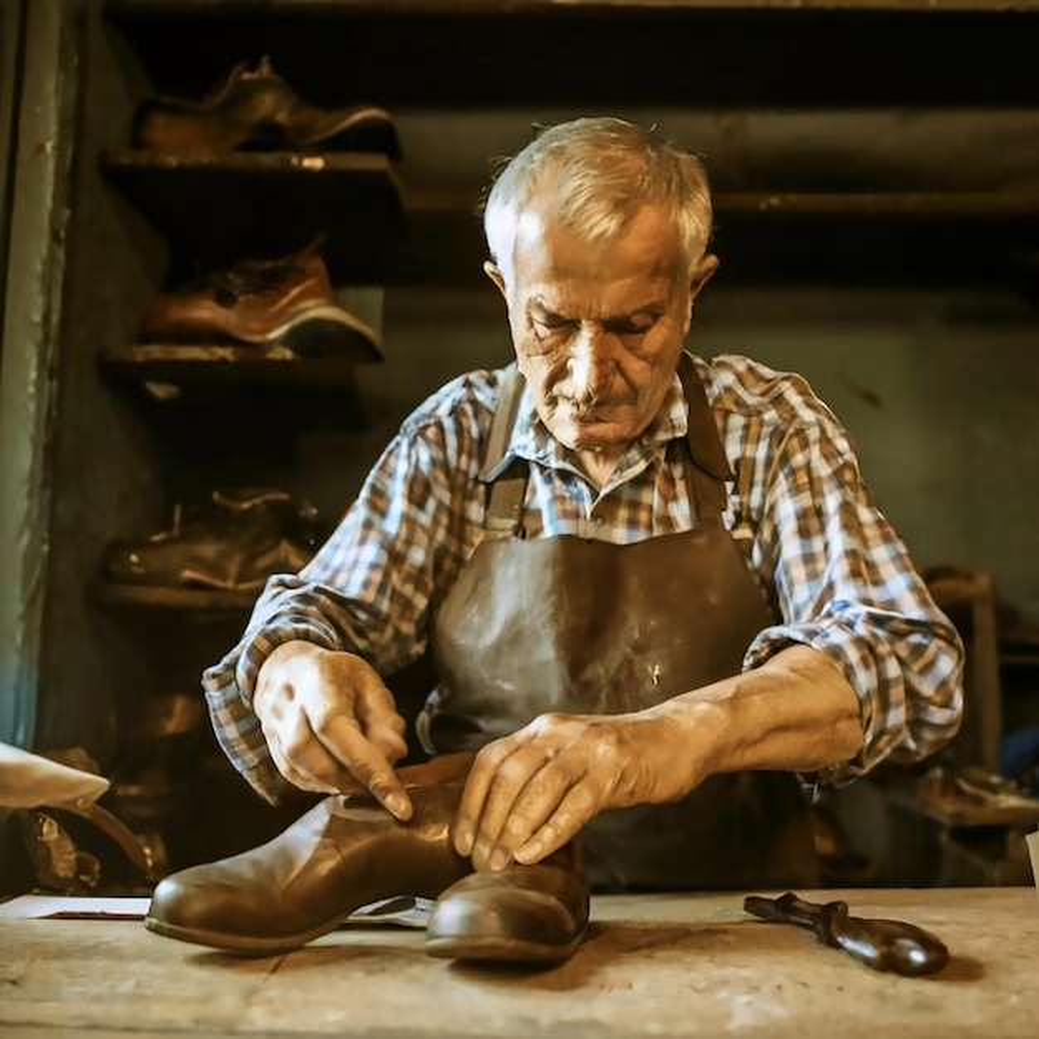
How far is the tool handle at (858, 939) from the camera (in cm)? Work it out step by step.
Edge pixels: (744, 897), (946, 963)
Real size parallel to the image plane ≈ 15.5 cm
Size in the image = √((946 - 744)² + (963 - 897)²) = 213 px
Focal length ≈ 1130 px
Depth = focal length · real size / size in the image = 1130 · 15.5 / 213 = 82.2 cm
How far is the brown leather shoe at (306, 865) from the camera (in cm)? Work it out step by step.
Edge pixels: (146, 923), (456, 810)
Real size parallel to the image plane ≈ 25.2 cm
Size in the image = √((456 - 146)² + (923 - 810)²) = 330 px
Depth = focal length · real size / size in the image = 1130 · 25.2 / 330 = 86.3 cm
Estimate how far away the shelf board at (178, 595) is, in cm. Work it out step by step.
Edge pixels: (94, 595), (256, 599)
Real size parallel to the image plane ≈ 23.5 cm
Size in the image = √((256 - 94)² + (599 - 595)²) = 162 px
Depth = focal length · real size / size in the image = 1130 · 23.5 / 162 = 163.9 cm
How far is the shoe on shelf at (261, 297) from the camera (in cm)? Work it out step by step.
Edge pixels: (143, 320), (381, 345)
Real size parallel to the image plane ≈ 36.0 cm
Size in the image = √((381 - 143)² + (345 - 320)²) = 239 px
Depth = focal length · real size / size in the image = 1130 · 36.0 / 239 = 170.2 cm
